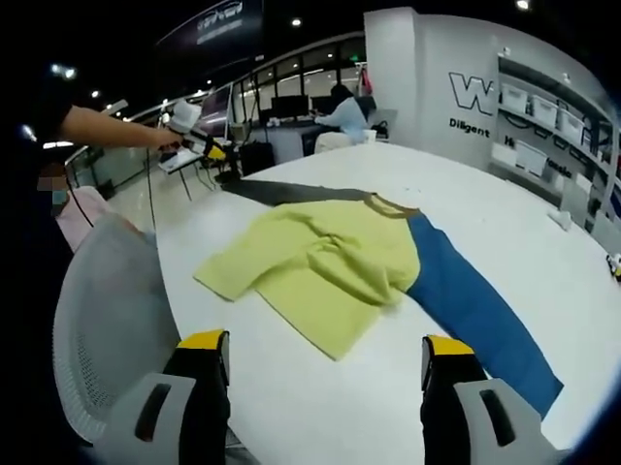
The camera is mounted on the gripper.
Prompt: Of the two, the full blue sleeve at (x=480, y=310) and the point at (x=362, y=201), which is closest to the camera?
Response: The full blue sleeve at (x=480, y=310).

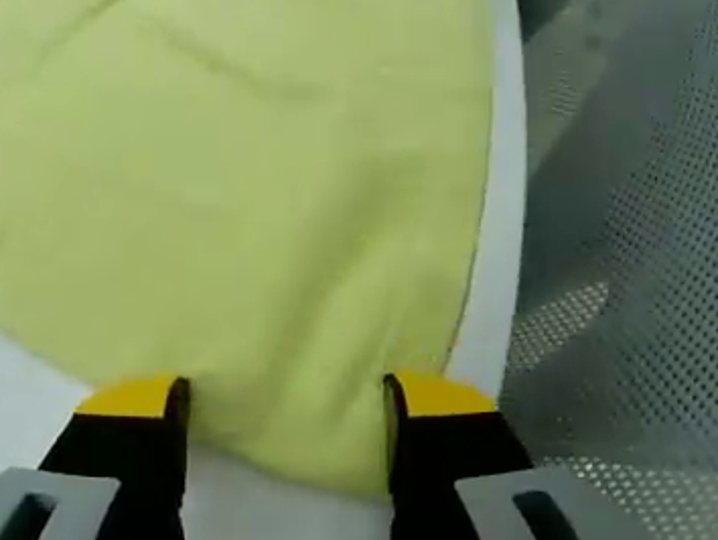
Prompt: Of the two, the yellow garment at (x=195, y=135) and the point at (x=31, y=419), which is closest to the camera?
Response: The point at (x=31, y=419).

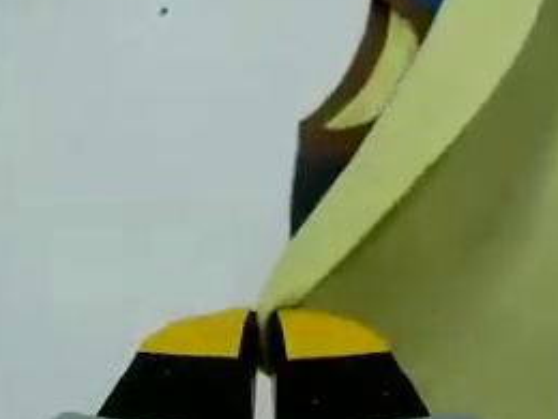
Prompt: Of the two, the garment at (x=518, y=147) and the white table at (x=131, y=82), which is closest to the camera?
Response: The garment.

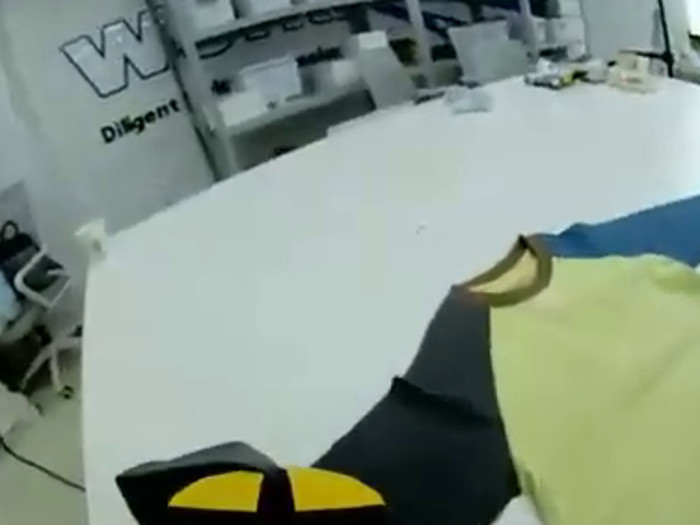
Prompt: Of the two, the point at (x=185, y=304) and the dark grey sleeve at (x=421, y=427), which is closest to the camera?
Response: The dark grey sleeve at (x=421, y=427).

